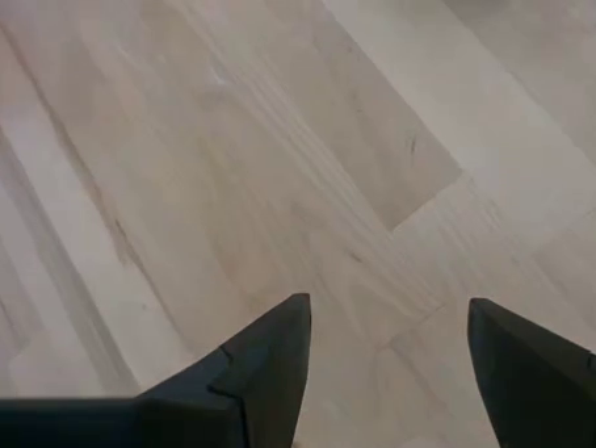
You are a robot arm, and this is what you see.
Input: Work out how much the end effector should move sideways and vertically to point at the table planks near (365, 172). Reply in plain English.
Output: 0.2 inches left and 0.3 inches up, then it's aligned.
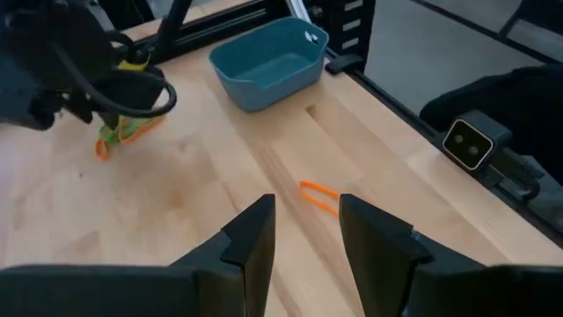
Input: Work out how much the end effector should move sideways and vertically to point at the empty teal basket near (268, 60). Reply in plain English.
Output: 1.4 inches left and 2.0 inches up, then it's aligned.
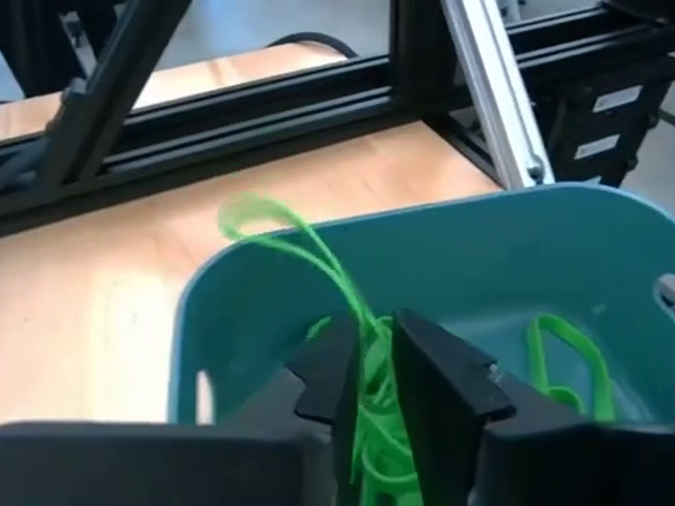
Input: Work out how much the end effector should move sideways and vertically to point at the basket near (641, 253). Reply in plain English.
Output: 3.8 inches right and 0.1 inches up, then it's aligned.
